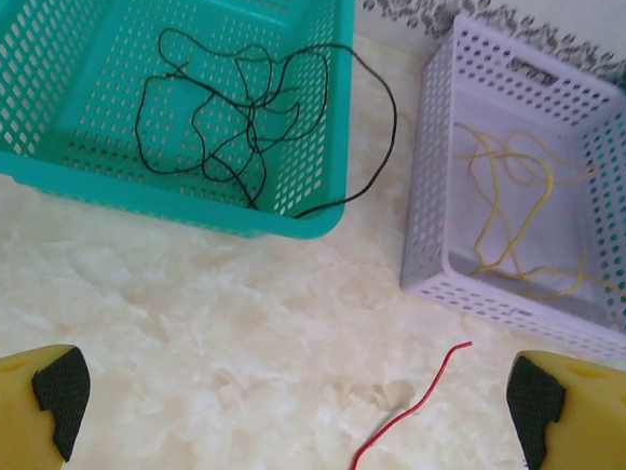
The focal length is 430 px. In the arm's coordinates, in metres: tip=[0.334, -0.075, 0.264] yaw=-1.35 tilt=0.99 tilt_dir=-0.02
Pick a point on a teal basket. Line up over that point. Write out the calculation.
Teal basket: at (57, 54)
Going straight down, the gripper lands at: (178, 418)
Offset right in the image ~ -0.140 m
Offset up in the image ~ 0.270 m
Image right, in the arm's axes = (cos(yaw), sin(yaw)) = (cos(-1.35), sin(-1.35)) = (0.219, -0.976)
Image up, in the arm's axes = (-sin(yaw), cos(yaw)) = (0.976, 0.219)
Move = offset right * image right + offset up * image up = -0.140 * (0.219, -0.976) + 0.270 * (0.976, 0.219) = (0.233, 0.196) m
New position = tip + move = (0.334, -0.075) + (0.233, 0.196) = (0.567, 0.121) m
Distance to move = sqrt(0.233**2 + 0.196**2) = 0.304 m
Lined up before moving (within 0.02 m)? 0.304 >= 0.02, so no
